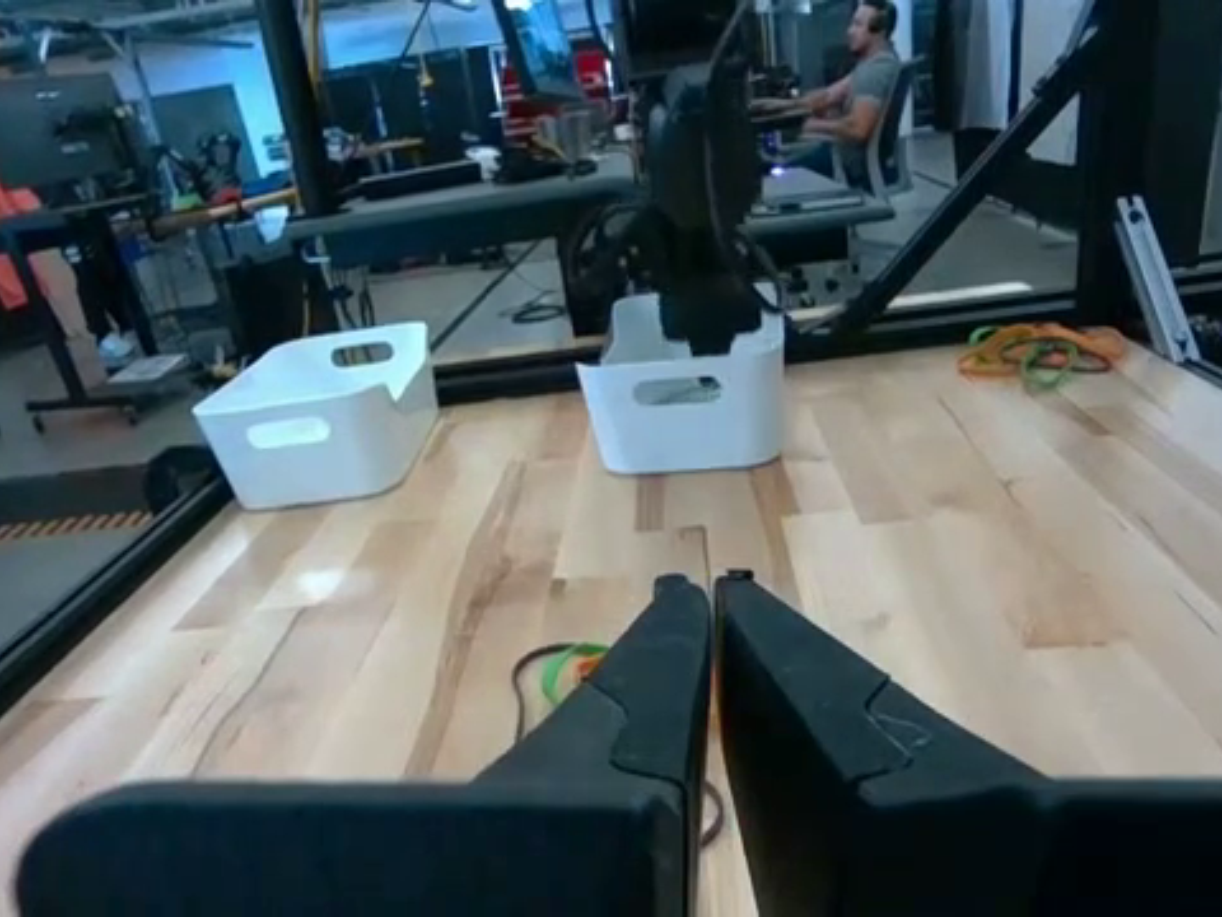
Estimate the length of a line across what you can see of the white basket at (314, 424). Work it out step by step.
Real span ≈ 17.7 cm
Opposite edges: (205, 435), (434, 402)
Span in pixels = √((434 - 205)² + (435 - 402)²) = 231 px
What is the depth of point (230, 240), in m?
3.71
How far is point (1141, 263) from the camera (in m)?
0.66
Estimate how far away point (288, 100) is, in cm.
101.3
